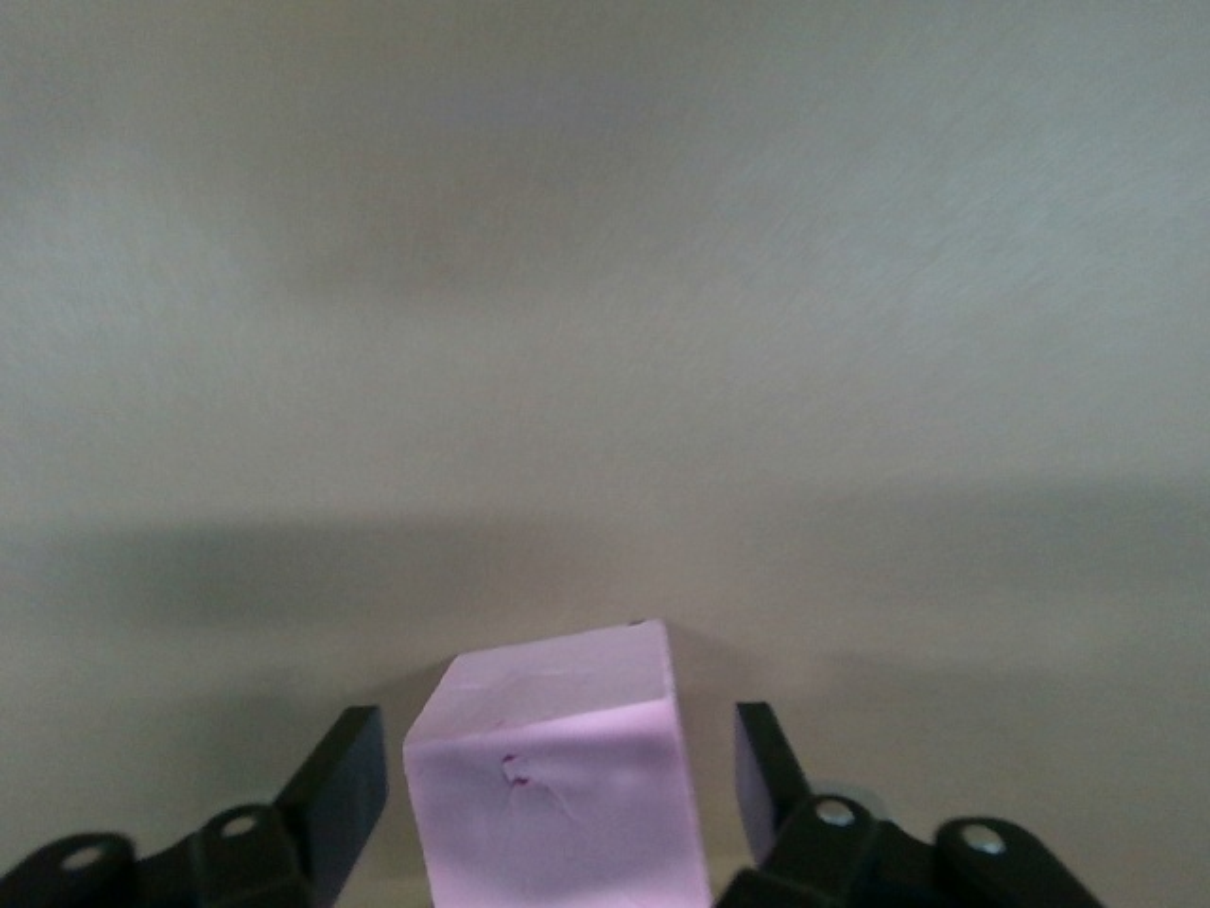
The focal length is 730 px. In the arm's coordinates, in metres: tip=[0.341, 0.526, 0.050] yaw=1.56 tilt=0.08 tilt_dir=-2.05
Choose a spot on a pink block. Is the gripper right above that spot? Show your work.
Pink block: at (558, 778)
Where the gripper would land: (560, 723)
Error right in the image ≈ -0.001 m
Error up in the image ≈ -0.012 m
Image right, in the arm's axes = (cos(yaw), sin(yaw)) = (cos(1.56), sin(1.56)) = (0.011, 1.000)
Image up, in the arm's axes = (-sin(yaw), cos(yaw)) = (-1.000, 0.011)
Move = error right * image right + error up * image up = -0.001 * (0.011, 1.000) + (-0.012) * (-1.000, 0.011) = (0.012, -0.001) m
Goal = tip + move = (0.341, 0.526) + (0.012, -0.001) = (0.353, 0.525) m
Length of the move = sqrt(0.012^2 + (-0.001)^2) = 0.012 m
Lined up (within 0.02 m)? 0.012 < 0.02, so yes
